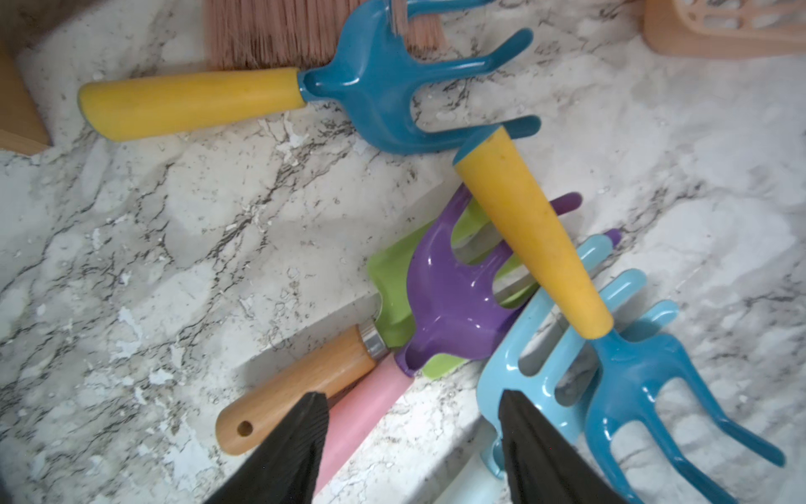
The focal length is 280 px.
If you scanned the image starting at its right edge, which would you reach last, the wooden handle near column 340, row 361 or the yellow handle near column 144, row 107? the yellow handle
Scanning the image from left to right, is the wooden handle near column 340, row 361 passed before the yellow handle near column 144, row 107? no
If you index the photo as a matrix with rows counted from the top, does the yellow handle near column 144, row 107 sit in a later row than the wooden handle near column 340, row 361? no
